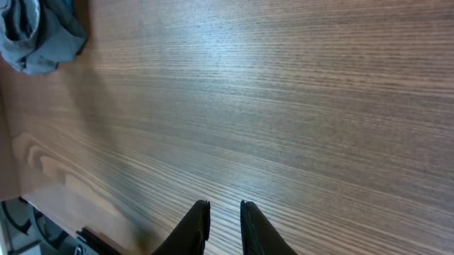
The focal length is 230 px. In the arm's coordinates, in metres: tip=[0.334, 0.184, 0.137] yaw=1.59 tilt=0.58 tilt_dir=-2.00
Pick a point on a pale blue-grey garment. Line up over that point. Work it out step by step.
Pale blue-grey garment: at (43, 35)
Going straight down, the gripper lands at: (304, 138)
Error right in the picture ≈ -0.382 m
Error up in the picture ≈ 0.124 m
Picture right, in the arm's axes = (cos(yaw), sin(yaw)) = (cos(1.59), sin(1.59)) = (-0.019, 1.000)
Picture up, in the arm's axes = (-sin(yaw), cos(yaw)) = (-1.000, -0.019)
Move = error right × picture right + error up × picture up = -0.382 × (-0.019, 1.000) + 0.124 × (-1.000, -0.019) = (-0.117, -0.384) m
Goal = tip + move = (0.334, 0.184) + (-0.117, -0.384) = (0.217, -0.200) m
Distance to move = √((-0.117)² + (-0.384)²) = 0.401 m
Lined up before moving (within 0.02 m)? 0.401 ≥ 0.02, so no
